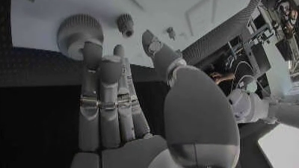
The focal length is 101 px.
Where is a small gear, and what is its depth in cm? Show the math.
Location: (126, 24)
Edge pixels: (125, 14), (125, 37)
Span in the image = 37 - 14 = 23 px
Real span ≈ 2.5 cm
Depth = focal length * real span / span in the image = 101 * 2.5 / 23 = 11.0 cm
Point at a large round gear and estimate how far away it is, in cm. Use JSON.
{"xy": [73, 33], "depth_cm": 8.5}
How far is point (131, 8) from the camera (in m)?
0.11
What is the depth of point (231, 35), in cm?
47.4
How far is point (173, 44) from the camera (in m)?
0.26
